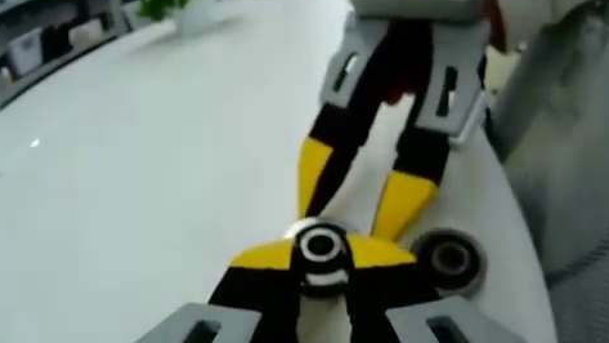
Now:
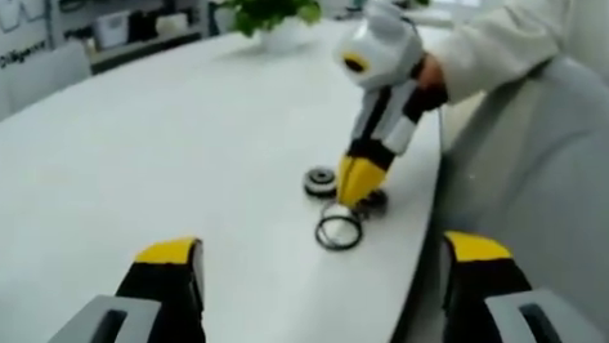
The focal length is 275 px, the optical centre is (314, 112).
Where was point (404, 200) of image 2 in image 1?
[487, 237]
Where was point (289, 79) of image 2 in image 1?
[213, 60]
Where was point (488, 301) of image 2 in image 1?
on the gripper
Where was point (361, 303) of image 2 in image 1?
out of view
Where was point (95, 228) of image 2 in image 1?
out of view
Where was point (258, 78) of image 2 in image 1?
[172, 67]
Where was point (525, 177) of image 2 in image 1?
out of view
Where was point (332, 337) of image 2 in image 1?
out of view
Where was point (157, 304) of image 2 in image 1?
on the gripper
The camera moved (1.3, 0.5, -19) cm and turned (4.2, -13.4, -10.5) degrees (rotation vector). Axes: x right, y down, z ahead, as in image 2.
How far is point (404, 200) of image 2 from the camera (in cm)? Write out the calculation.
Same point in image 1: (487, 237)
Lens distortion: too large to triangulate
Estimated depth: about 28.7 cm
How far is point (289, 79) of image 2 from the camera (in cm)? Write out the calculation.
Same point in image 1: (213, 60)
Lens distortion: too large to triangulate
Estimated depth: about 68.1 cm
